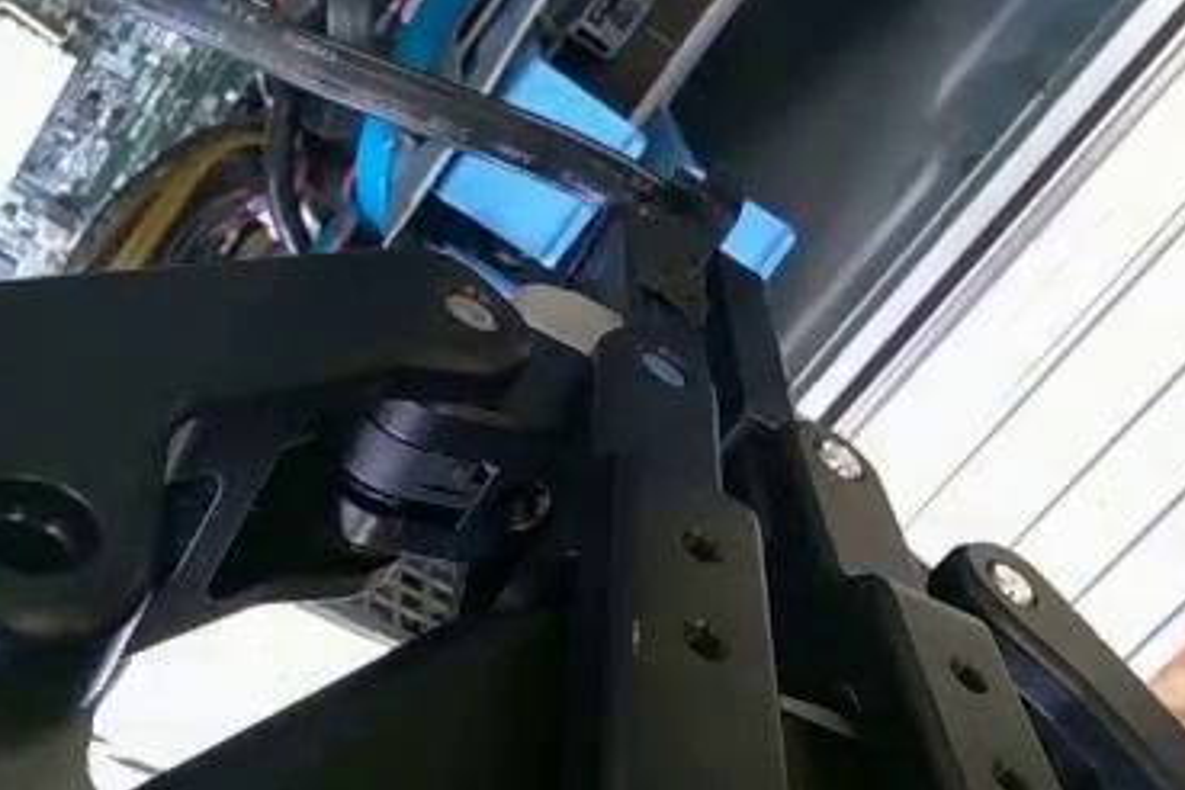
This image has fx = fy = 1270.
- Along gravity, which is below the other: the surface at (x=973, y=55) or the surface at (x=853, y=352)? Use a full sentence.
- Of the surface at (x=973, y=55) and the surface at (x=853, y=352), the surface at (x=973, y=55) is lower.
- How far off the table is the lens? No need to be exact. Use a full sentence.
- The camera is 34 cm above the table.
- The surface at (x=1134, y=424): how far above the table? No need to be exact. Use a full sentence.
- The surface at (x=1134, y=424) is 0 cm above the table.
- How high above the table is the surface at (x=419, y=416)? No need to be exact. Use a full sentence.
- The surface at (x=419, y=416) is 25 cm above the table.
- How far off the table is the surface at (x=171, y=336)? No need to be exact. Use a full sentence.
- Measured up from the table, the surface at (x=171, y=336) is at 26 cm.
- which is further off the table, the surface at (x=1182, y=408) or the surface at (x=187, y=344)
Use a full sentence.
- The one that's higher is the surface at (x=187, y=344).
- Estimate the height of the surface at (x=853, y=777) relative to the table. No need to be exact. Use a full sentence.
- Relative to the table, the height of the surface at (x=853, y=777) is 28 cm.
